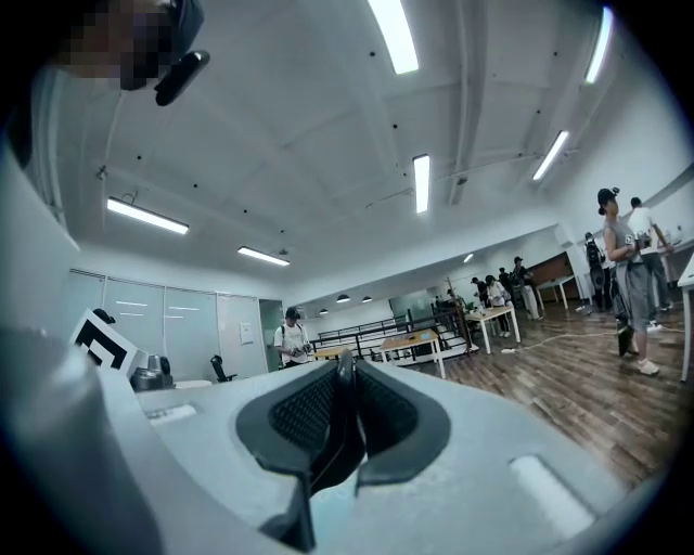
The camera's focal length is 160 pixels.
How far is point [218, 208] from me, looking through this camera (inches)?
Approximately 96.5 in.
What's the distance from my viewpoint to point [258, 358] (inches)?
Approximately 133.3 in.
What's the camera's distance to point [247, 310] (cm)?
Approximately 352.7 cm.
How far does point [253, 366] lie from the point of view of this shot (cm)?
Approximately 317.1 cm.
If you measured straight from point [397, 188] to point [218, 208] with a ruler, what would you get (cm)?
Approximately 351.5 cm.
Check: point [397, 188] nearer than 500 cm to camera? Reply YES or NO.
YES.
